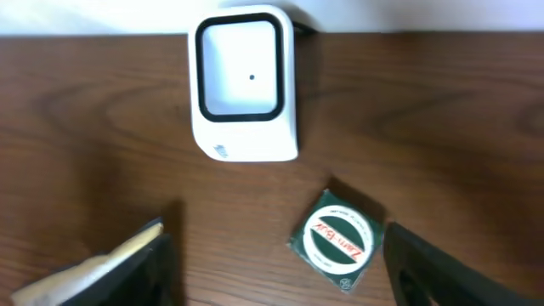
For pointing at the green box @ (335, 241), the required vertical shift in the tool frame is down.
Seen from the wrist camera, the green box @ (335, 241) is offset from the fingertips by 0.05 m right.
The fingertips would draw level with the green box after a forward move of 0.11 m.
